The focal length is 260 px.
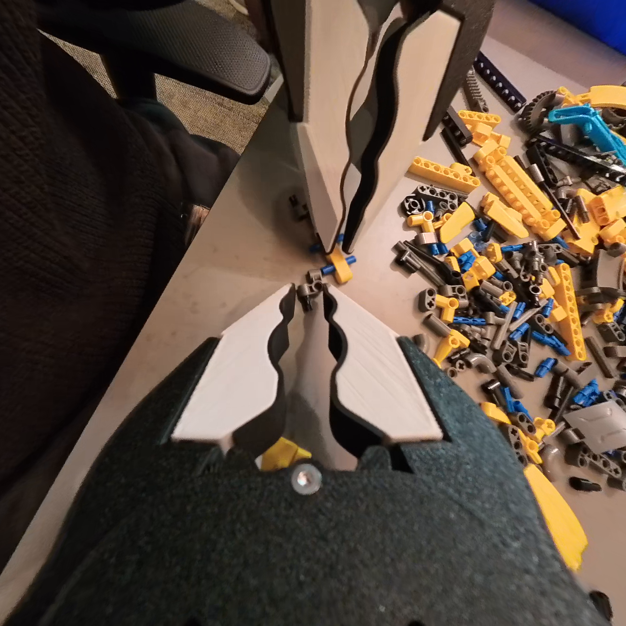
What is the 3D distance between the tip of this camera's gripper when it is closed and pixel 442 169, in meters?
0.139

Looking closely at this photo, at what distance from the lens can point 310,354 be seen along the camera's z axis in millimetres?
155

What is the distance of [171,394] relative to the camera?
0.074 meters

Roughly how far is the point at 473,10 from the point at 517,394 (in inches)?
7.70

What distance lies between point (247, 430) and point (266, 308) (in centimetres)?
5.6

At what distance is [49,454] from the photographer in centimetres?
18.6

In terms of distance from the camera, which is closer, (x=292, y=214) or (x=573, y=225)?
(x=292, y=214)

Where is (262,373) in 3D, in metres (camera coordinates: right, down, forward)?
(-0.016, 0.019, 0.081)

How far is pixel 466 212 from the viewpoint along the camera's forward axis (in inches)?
7.45

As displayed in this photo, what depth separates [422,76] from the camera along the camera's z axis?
0.366ft

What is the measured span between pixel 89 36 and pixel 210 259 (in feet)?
0.930

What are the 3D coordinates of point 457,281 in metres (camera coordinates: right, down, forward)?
(0.095, -0.021, 0.173)

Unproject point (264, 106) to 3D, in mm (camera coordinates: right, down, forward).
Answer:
(-197, -835, 1061)

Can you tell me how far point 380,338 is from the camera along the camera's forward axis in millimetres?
96

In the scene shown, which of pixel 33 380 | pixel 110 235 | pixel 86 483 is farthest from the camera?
pixel 110 235

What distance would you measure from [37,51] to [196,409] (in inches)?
7.89

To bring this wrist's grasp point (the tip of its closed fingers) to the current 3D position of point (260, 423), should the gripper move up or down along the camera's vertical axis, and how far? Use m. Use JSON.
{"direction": "down", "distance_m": 0.043}

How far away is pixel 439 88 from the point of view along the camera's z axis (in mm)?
116

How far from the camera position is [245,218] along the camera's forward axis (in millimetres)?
165

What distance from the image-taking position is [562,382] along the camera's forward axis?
0.179 metres

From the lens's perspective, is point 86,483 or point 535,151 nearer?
point 86,483

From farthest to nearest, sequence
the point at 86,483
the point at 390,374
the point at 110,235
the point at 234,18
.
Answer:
1. the point at 234,18
2. the point at 110,235
3. the point at 390,374
4. the point at 86,483

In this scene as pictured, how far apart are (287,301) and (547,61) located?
36.9cm

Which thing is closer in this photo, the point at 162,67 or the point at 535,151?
the point at 535,151

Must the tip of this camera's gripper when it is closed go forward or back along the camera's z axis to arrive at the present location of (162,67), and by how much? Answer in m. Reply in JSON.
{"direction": "forward", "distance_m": 0.106}

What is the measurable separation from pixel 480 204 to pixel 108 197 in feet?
0.889

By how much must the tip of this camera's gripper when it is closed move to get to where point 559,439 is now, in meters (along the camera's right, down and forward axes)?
(0.163, 0.098, 0.020)
